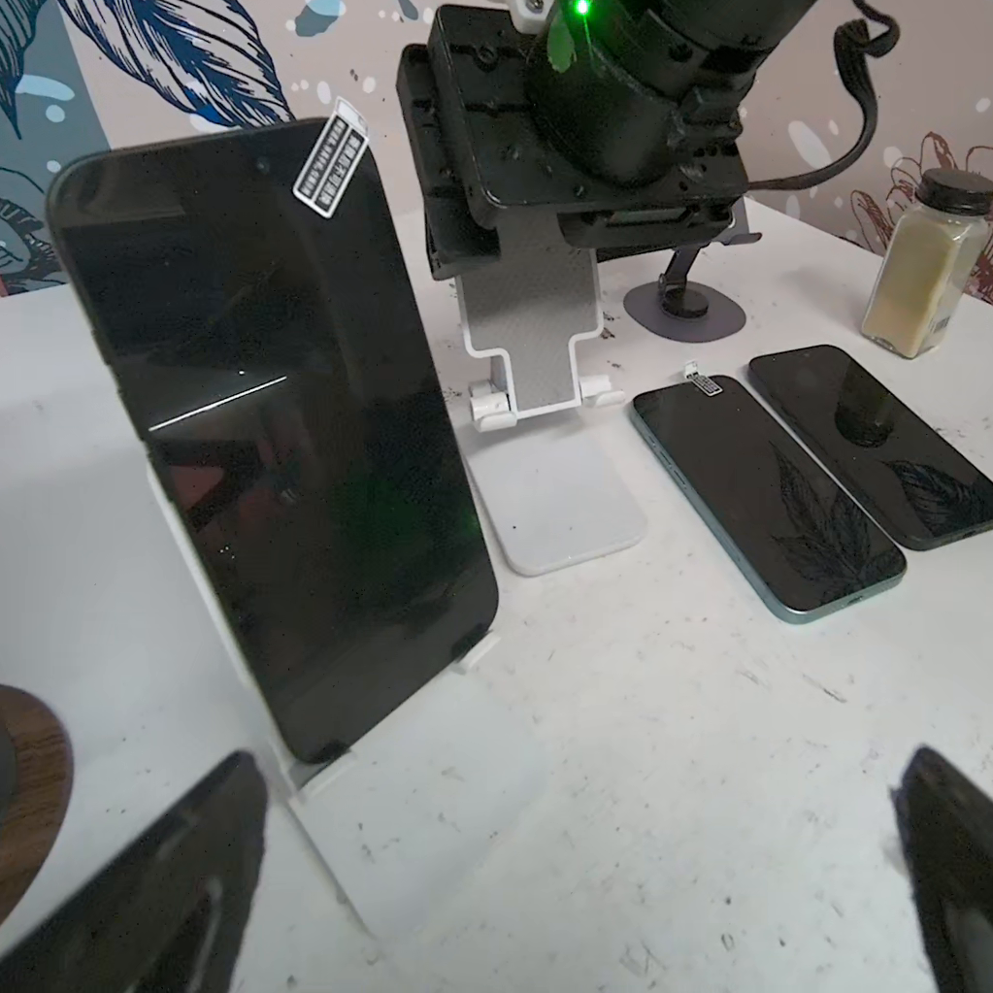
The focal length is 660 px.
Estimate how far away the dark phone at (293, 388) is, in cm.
16.1
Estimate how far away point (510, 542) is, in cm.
28.6
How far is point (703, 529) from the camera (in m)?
0.31
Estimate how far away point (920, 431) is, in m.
0.36
